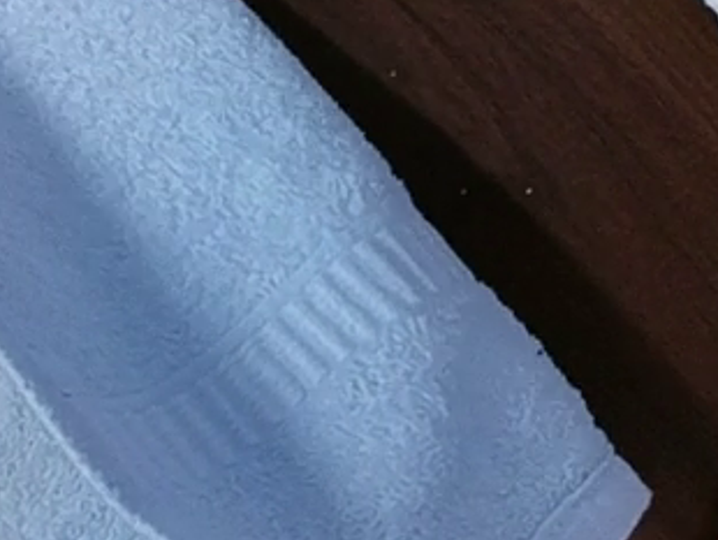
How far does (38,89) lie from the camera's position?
212mm

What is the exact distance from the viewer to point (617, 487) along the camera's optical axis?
0.578 feet

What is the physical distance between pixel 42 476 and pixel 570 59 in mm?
191

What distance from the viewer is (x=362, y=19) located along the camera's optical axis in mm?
207

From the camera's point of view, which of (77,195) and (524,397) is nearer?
(524,397)

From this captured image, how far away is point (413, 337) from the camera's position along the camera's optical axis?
0.184 m

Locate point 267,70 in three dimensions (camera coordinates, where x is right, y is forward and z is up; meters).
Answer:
(-0.024, 0.201, 0.052)

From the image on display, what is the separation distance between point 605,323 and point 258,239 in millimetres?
90

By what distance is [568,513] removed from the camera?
169 millimetres

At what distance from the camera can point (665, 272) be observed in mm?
190

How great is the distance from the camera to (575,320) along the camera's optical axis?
0.194 m

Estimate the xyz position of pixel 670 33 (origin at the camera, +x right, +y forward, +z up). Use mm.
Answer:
(83, 192, 64)

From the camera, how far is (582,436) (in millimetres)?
179

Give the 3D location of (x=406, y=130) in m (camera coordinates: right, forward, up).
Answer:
(0.012, 0.203, 0.036)

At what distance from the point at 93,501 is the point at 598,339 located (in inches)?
5.83

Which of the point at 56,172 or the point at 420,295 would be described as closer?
the point at 420,295

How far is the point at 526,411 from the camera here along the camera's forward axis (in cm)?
17.9

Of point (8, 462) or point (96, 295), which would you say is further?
point (8, 462)

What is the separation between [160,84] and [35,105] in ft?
0.133

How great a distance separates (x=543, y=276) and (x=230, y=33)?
10.5cm

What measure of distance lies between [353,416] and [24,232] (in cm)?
10.1
